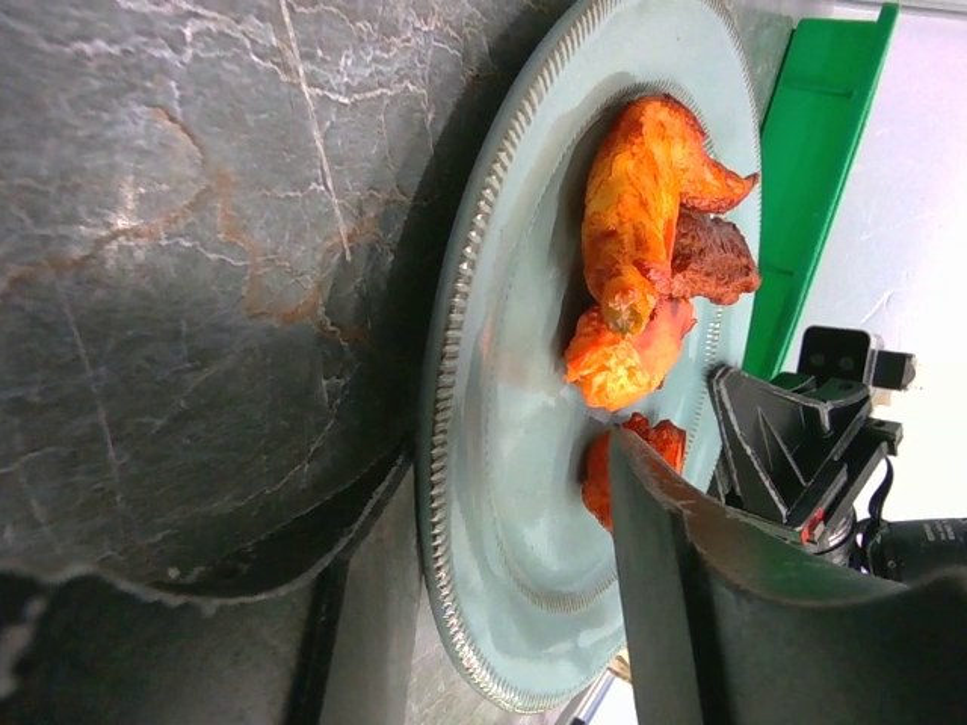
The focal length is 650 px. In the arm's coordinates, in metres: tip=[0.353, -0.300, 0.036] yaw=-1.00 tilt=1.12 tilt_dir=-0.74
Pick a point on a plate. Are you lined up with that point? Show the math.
Plate: at (517, 547)
Where the gripper would land if it went straight down: (482, 435)
Offset right in the picture ≈ 0.007 m
Offset up in the picture ≈ -0.047 m
Picture right, in the arm's axes = (cos(yaw), sin(yaw)) = (cos(-1.00), sin(-1.00)) = (0.540, -0.841)
Picture up, in the arm's axes = (-sin(yaw), cos(yaw)) = (0.841, 0.540)
Move = offset right × picture right + offset up × picture up = 0.007 × (0.540, -0.841) + (-0.047) × (0.841, 0.540) = (-0.036, -0.031) m
Target = tip + move = (0.353, -0.300) + (-0.036, -0.031) = (0.317, -0.331) m
Distance to move = √((-0.036)² + (-0.031)²) = 0.048 m
Lined up (within 0.02 m)? 0.048 ≥ 0.02, so no
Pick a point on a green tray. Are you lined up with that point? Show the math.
Green tray: at (833, 64)
Where the gripper would land if it went straight down: (482, 435)
Offset right in the picture ≈ 0.417 m
Offset up in the picture ≈ 0.007 m
Picture right, in the arm's axes = (cos(yaw), sin(yaw)) = (cos(-1.00), sin(-1.00)) = (0.540, -0.841)
Picture up, in the arm's axes = (-sin(yaw), cos(yaw)) = (0.841, 0.540)
Move = offset right × picture right + offset up × picture up = 0.417 × (0.540, -0.841) + 0.007 × (0.841, 0.540) = (0.231, -0.347) m
Target = tip + move = (0.353, -0.300) + (0.231, -0.347) = (0.584, -0.647) m
Distance to move = √(0.231² + (-0.347)²) = 0.417 m
Lined up (within 0.02 m)? 0.417 ≥ 0.02, so no
